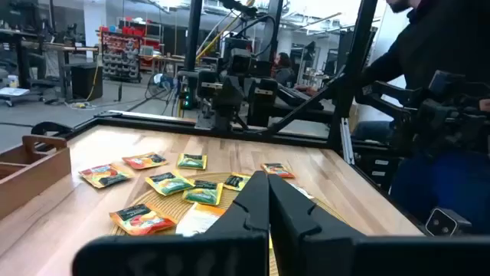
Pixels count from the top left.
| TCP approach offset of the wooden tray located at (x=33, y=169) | 10 inches. |
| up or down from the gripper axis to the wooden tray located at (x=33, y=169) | Down. |
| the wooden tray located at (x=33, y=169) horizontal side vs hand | Left. |
